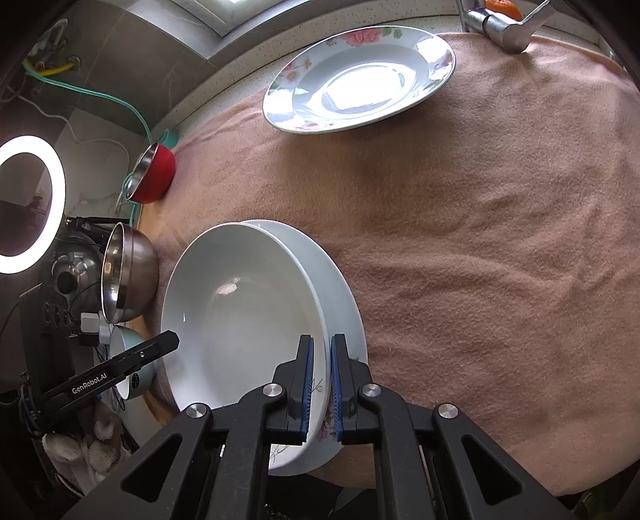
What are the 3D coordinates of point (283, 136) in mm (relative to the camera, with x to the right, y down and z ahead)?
(-37, -138, 212)

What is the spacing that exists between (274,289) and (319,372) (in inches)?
2.54

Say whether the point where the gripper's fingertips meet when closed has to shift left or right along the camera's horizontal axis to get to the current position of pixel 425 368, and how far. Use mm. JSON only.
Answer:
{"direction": "right", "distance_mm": 61}

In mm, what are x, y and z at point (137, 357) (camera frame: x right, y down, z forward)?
(-149, 64, 152)

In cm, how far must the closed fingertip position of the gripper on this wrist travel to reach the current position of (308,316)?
3.1

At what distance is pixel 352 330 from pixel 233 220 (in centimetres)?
16.6

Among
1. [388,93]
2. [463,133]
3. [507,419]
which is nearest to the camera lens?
[507,419]

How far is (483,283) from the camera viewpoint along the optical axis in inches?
4.76

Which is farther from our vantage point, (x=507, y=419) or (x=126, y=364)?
(x=126, y=364)

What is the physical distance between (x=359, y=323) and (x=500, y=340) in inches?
3.35

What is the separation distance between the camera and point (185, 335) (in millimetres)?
203

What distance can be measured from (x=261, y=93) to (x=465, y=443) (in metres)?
0.377

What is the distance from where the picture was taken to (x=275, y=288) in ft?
0.555

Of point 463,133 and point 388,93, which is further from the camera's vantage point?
point 388,93

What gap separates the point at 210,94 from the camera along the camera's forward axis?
0.393 meters

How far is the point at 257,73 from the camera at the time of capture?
339mm

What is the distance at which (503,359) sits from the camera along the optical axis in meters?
0.108

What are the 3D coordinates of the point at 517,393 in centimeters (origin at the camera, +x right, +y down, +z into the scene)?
(11.6, 6.8, 9.9)

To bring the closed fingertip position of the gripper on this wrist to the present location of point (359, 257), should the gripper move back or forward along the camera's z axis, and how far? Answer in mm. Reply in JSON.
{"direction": "forward", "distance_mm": 30}

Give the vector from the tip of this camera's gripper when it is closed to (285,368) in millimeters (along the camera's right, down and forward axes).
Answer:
(-16, 0, -35)

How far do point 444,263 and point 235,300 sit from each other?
15.4cm

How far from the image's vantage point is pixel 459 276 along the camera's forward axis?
0.128 metres

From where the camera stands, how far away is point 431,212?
142 mm

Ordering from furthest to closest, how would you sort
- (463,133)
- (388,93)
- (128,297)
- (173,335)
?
(128,297) > (173,335) > (388,93) > (463,133)

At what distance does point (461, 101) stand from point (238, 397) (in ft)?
0.974

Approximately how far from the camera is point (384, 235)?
15.4 cm

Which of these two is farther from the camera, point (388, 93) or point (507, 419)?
point (388, 93)
